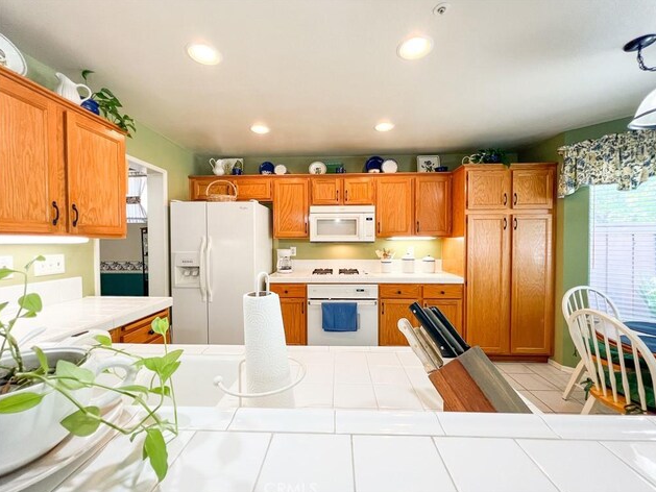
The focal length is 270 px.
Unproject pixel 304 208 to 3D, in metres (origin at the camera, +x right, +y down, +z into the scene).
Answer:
(-0.28, -0.44, 3.22)

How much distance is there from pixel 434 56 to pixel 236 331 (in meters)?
2.71

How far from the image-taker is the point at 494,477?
0.41 metres

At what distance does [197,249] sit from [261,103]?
153cm

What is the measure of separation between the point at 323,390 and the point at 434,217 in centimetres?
275

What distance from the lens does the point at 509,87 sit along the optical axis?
1894 mm

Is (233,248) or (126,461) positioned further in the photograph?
(233,248)

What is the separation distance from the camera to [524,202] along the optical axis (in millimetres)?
2777

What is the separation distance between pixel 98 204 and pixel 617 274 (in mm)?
4174

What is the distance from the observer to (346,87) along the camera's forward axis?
1.88 meters

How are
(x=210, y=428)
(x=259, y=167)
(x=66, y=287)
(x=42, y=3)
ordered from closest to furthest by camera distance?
(x=210, y=428) < (x=42, y=3) < (x=66, y=287) < (x=259, y=167)

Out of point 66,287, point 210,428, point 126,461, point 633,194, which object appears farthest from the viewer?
point 633,194

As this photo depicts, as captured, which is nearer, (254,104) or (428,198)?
(254,104)

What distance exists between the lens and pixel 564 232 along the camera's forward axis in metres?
2.66

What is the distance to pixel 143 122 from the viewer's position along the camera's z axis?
2474mm

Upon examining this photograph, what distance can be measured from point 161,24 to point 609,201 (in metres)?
3.69

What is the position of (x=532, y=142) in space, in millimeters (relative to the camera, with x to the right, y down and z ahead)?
(2256, -1143, 2951)

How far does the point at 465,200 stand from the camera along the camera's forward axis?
2.80 m

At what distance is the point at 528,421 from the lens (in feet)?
1.74

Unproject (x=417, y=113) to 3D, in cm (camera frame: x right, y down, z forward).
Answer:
(76, -112, 226)

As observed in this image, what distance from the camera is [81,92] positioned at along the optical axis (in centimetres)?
161

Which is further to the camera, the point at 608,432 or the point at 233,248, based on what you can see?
the point at 233,248

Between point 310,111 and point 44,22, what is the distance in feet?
5.04
